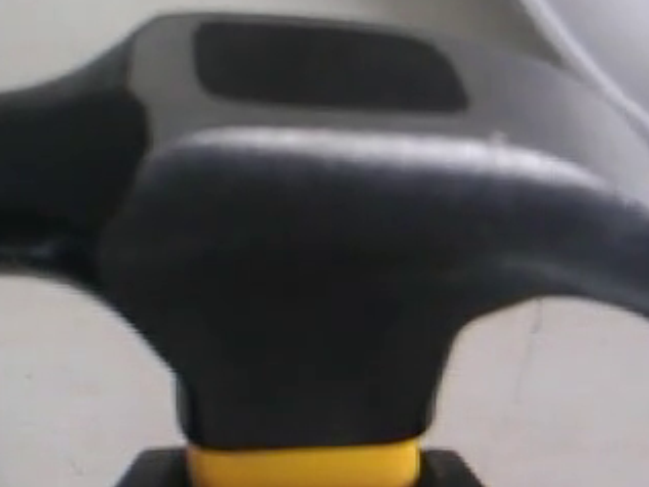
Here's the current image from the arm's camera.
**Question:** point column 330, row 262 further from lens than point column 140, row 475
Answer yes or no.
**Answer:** No.

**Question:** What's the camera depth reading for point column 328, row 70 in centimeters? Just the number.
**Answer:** 7.9

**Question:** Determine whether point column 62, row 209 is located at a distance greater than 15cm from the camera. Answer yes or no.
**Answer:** No.

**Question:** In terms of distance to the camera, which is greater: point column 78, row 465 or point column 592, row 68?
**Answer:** point column 78, row 465

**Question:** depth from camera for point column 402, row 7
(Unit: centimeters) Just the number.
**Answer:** 16.5

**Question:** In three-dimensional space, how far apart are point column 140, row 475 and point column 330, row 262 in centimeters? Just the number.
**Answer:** 4.3

